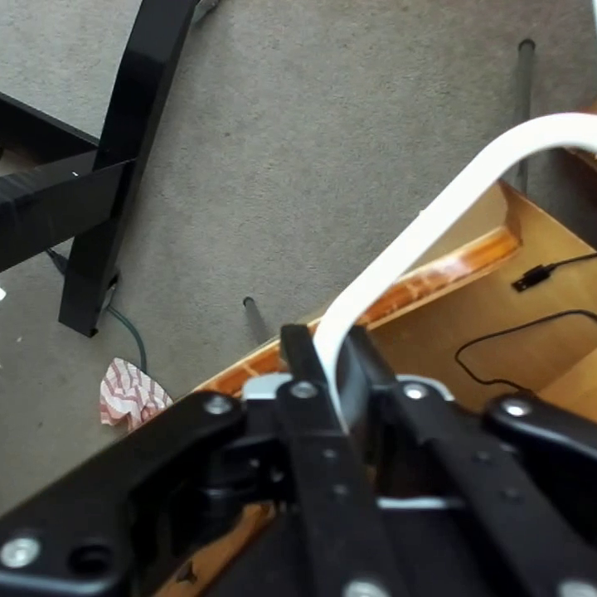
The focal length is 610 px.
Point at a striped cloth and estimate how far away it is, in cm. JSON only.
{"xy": [135, 399], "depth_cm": 124.3}
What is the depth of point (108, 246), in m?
1.064
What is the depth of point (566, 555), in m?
0.074
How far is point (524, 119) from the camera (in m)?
0.865
